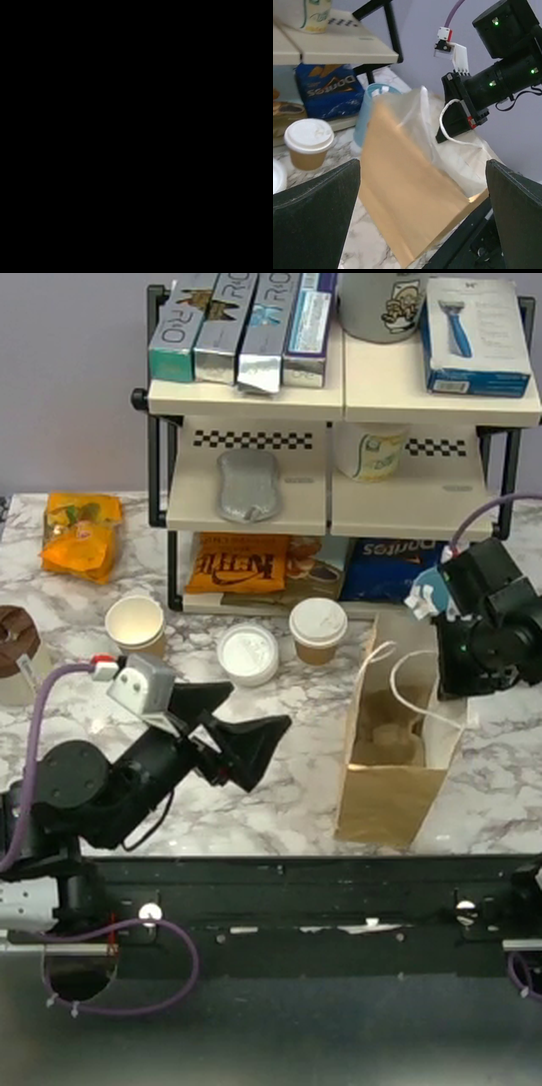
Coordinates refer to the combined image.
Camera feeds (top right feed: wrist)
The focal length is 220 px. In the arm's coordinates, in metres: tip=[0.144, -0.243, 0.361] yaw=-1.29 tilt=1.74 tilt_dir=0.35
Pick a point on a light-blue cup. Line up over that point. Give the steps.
Light-blue cup: at (365, 115)
Where the gripper would land: (381, 233)
Offset right in the picture ≈ -0.066 m
Offset up in the picture ≈ 0.350 m
Picture right, in the arm's axes = (cos(yaw), sin(yaw)) = (cos(-1.29), sin(-1.29)) = (0.277, -0.961)
Picture up, in the arm's axes = (-sin(yaw), cos(yaw)) = (0.961, 0.277)
Move = offset right · picture right + offset up · picture up = -0.066 · (0.277, -0.961) + 0.350 · (0.961, 0.277) = (0.318, 0.160) m
New position = tip + move = (0.144, -0.243) + (0.318, 0.160) = (0.462, -0.083) m
Distance to move = √(0.318² + 0.160²) = 0.356 m
Lined up to begin with (within 0.02 m)? 0.356 ≥ 0.02, so no
